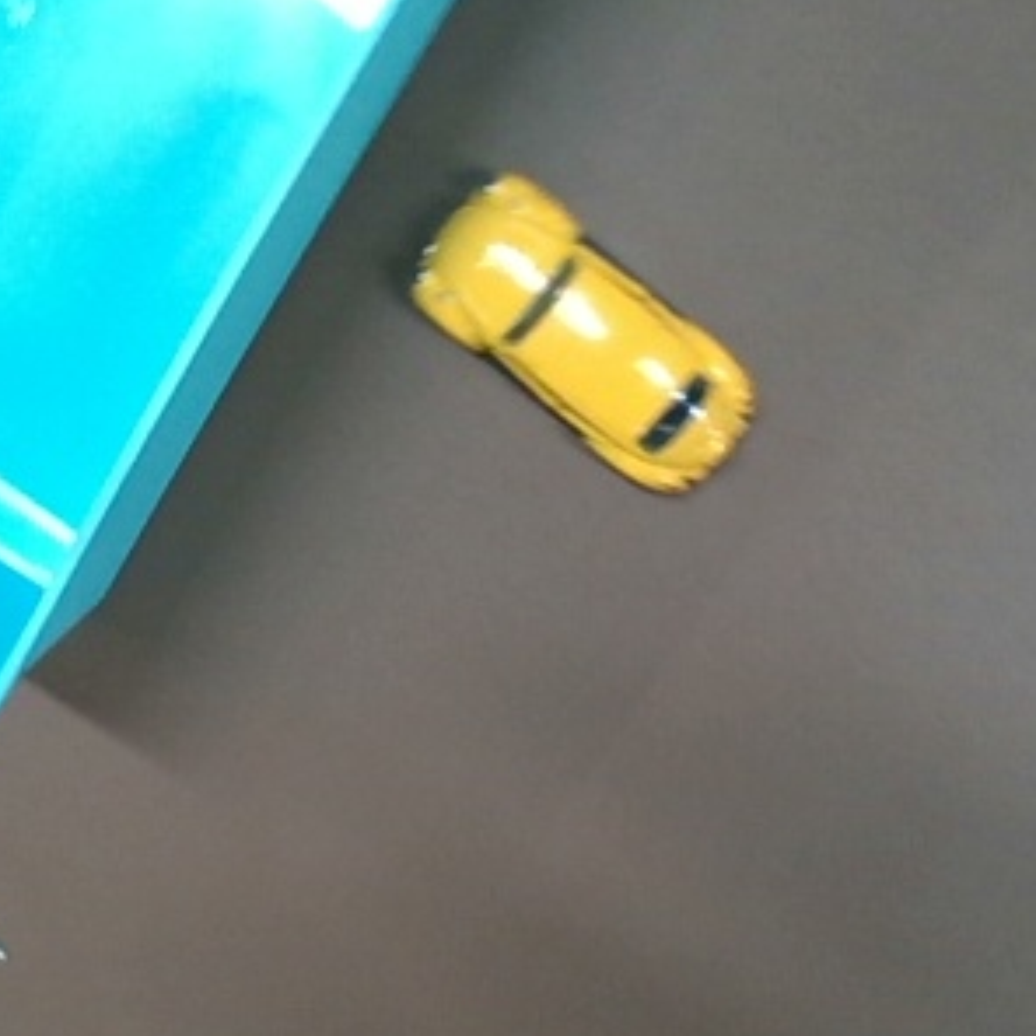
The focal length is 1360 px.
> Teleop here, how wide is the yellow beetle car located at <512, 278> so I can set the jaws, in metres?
0.043
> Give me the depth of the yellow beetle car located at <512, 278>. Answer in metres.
0.382
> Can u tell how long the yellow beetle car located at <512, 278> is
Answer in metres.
0.104
